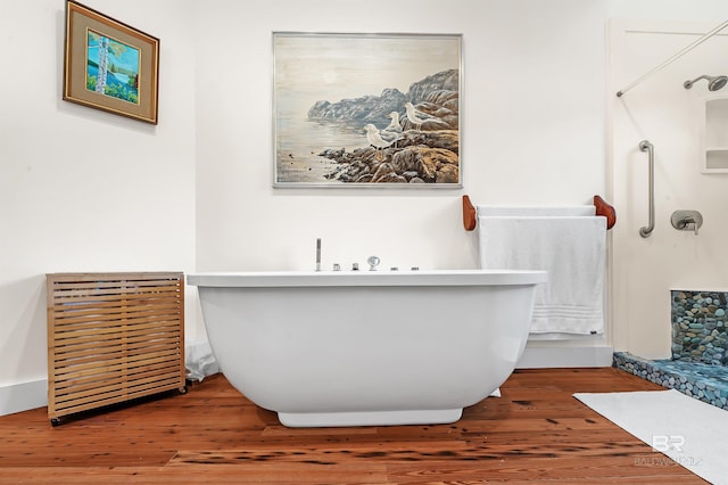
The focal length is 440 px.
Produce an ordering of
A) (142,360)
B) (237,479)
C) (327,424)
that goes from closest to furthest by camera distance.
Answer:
1. (237,479)
2. (327,424)
3. (142,360)

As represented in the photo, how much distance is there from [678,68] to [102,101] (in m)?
3.01

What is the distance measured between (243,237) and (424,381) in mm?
1352

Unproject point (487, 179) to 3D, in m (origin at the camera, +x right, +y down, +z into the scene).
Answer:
(0.69, -0.35, 2.44)

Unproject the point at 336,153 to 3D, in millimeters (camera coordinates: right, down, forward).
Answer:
(-155, -496, 2422)

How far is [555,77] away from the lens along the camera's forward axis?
247 cm

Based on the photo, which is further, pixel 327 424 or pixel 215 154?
pixel 215 154

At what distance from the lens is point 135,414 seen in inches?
68.0

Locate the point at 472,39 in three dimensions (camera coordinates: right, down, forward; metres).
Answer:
(0.61, -1.14, 2.45)

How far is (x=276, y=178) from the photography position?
2.40 m

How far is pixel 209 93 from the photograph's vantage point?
95.5 inches

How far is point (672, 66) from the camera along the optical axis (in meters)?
2.43

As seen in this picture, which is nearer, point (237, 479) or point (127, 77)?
point (237, 479)

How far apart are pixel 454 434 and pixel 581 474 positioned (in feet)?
1.34

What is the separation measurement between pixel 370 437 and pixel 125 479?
2.40ft

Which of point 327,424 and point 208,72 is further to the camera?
point 208,72

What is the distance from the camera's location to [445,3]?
2449mm

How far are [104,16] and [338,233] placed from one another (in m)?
1.51

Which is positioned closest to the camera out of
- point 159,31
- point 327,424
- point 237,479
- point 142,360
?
point 237,479

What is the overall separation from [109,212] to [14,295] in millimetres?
510

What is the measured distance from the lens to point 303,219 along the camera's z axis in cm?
241

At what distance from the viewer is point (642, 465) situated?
1275 mm

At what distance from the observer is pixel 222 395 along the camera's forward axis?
1.96 meters
